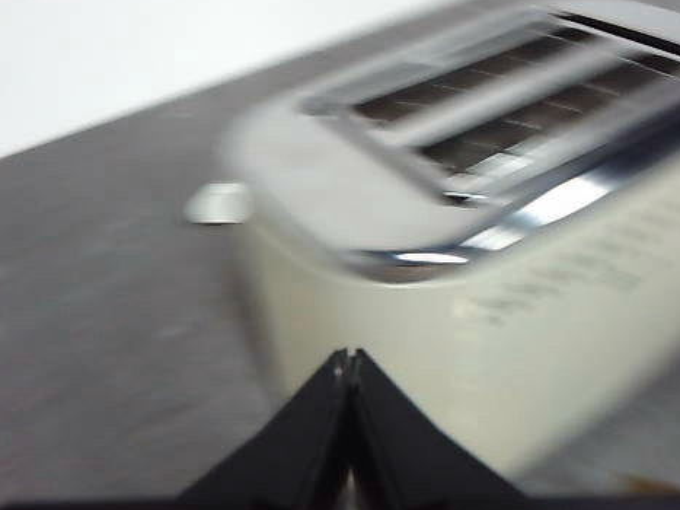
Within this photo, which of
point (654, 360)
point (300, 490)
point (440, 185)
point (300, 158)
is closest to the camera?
point (300, 490)

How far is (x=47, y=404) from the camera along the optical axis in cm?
42.0

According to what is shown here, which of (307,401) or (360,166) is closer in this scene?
(307,401)

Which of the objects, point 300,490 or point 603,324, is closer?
point 300,490

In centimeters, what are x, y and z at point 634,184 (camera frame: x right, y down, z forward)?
(10.7, -2.6, 24.0)

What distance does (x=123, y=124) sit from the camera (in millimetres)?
709

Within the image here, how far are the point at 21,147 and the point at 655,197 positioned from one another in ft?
2.10

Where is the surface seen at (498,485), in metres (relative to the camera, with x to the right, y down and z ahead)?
(0.019, 0.028, 0.081)

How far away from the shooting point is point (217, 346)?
1.451 ft

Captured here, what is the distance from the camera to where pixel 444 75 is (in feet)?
1.10

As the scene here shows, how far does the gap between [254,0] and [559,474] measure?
0.62 meters

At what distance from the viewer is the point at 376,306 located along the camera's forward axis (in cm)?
22.6

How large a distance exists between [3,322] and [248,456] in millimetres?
457

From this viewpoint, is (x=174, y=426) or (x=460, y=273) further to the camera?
(x=174, y=426)

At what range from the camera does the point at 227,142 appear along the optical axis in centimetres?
65.6

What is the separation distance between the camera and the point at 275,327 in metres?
0.33

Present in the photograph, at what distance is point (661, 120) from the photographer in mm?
259

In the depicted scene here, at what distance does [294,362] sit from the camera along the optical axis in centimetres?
32.4

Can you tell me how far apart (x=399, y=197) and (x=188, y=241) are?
0.33 meters

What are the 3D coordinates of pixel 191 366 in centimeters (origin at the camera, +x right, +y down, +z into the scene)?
(-9.6, 7.2, 43.1)

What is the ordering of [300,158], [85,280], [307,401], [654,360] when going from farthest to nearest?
[85,280] → [654,360] → [300,158] → [307,401]

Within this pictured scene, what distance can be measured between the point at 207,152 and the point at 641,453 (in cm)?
46.0

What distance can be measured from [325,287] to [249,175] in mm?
59
